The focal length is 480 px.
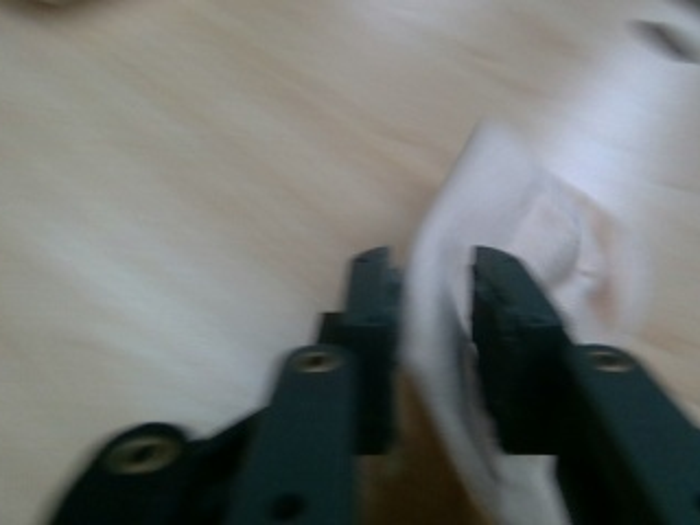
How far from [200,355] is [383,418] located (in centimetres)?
6.5

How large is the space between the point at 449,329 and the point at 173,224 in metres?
0.086

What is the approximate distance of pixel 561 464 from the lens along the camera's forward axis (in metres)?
0.071

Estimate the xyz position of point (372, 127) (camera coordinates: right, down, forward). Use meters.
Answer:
(0.010, -0.054, 0.190)

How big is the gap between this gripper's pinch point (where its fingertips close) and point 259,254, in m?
0.059

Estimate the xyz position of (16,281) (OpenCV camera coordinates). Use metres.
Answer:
(-0.082, 0.005, 0.125)

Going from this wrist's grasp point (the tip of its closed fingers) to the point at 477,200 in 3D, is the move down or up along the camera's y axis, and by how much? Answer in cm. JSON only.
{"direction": "up", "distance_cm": 3.0}

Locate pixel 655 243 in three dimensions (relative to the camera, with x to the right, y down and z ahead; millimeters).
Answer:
(135, -8, 197)

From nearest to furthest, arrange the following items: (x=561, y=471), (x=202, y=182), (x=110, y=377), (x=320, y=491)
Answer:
(x=320, y=491)
(x=561, y=471)
(x=110, y=377)
(x=202, y=182)

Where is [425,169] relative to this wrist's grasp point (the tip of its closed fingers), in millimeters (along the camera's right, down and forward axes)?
(10, -43, 74)

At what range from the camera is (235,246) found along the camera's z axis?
146mm

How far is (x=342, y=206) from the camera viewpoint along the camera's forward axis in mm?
164

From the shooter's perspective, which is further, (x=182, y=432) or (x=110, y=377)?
(x=110, y=377)

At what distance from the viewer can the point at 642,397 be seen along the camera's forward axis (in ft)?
0.198

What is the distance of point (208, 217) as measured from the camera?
14.9 cm

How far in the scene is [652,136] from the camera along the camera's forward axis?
0.810 feet

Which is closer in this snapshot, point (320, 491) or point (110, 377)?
point (320, 491)

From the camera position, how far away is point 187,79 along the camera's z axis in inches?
7.02

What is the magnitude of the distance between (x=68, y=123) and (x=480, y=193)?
0.457 ft

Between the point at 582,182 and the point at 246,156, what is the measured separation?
0.483ft

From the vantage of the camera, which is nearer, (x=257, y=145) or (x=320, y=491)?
(x=320, y=491)

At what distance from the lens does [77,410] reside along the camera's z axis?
0.370 feet

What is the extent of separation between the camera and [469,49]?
0.243 metres

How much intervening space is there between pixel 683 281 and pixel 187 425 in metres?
0.198

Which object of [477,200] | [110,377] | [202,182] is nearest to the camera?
[110,377]

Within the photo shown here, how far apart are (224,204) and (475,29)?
0.187m

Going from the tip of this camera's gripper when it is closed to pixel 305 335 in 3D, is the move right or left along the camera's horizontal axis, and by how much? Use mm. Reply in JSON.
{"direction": "left", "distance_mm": 32}
